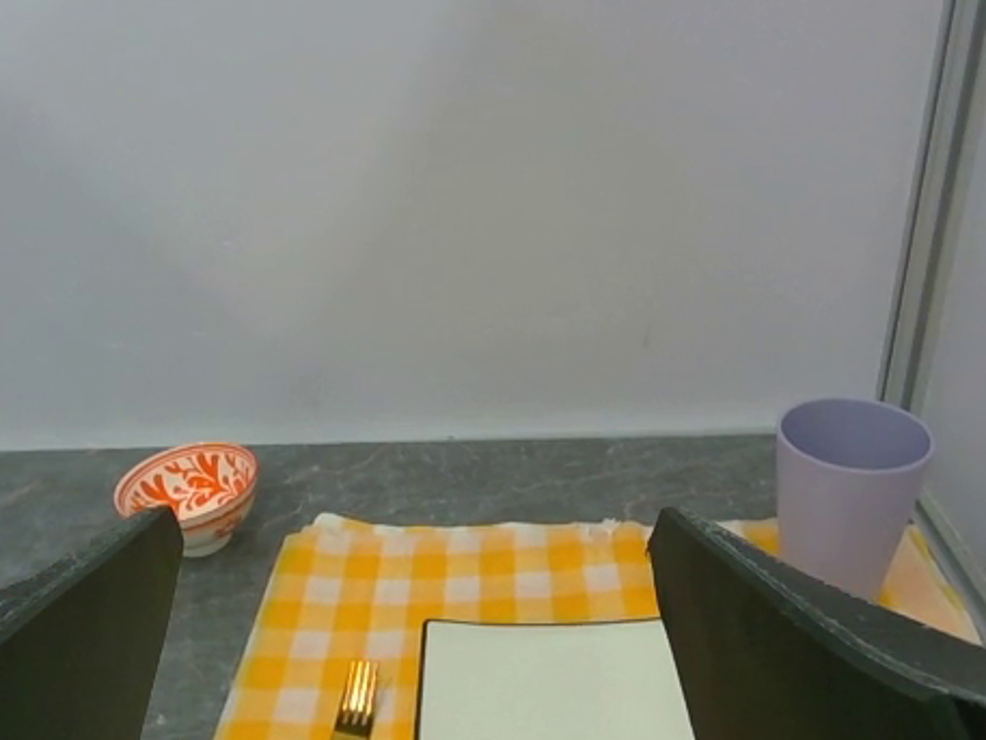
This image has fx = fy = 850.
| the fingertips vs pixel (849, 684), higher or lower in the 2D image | higher |
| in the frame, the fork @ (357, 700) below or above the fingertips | below |
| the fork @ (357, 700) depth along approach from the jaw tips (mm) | 118 |
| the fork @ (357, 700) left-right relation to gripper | left |
